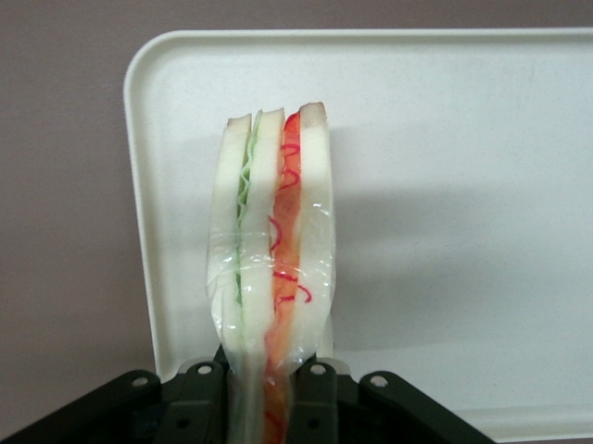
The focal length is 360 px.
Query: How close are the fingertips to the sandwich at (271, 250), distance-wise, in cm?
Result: 6.0
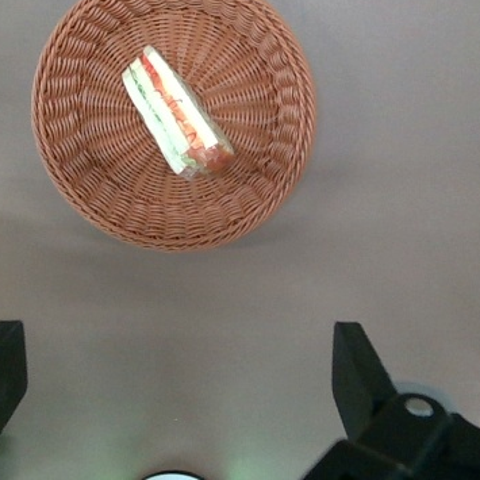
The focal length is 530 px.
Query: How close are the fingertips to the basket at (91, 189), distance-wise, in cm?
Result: 44.0
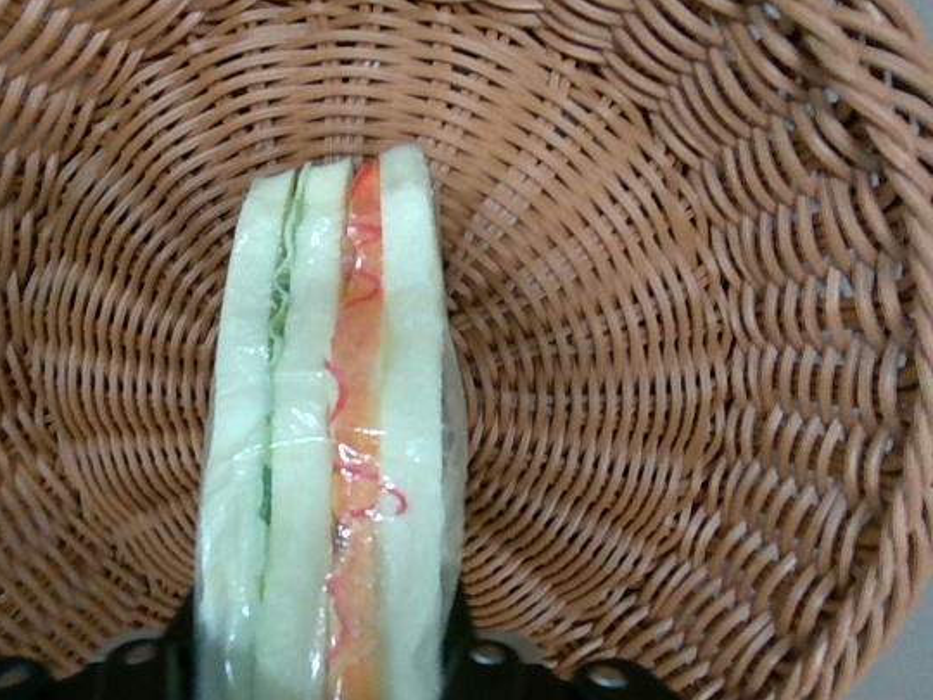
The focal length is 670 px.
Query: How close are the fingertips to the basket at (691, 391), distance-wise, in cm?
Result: 11.7
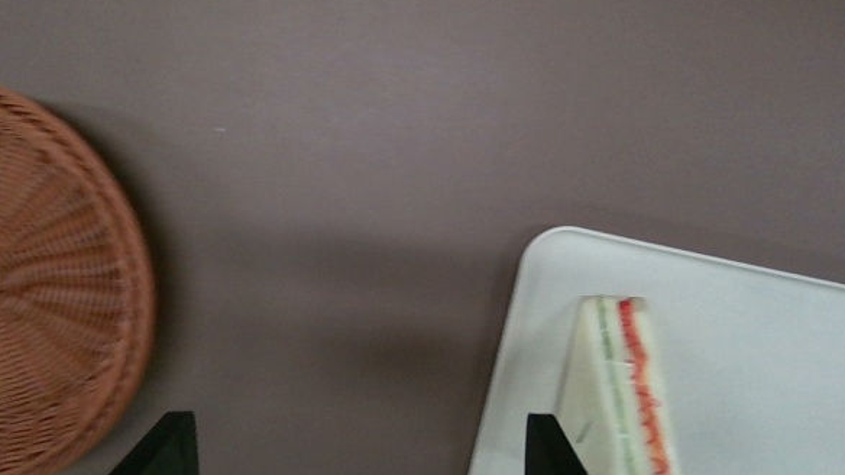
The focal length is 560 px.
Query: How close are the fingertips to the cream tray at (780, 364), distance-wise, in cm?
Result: 42.5
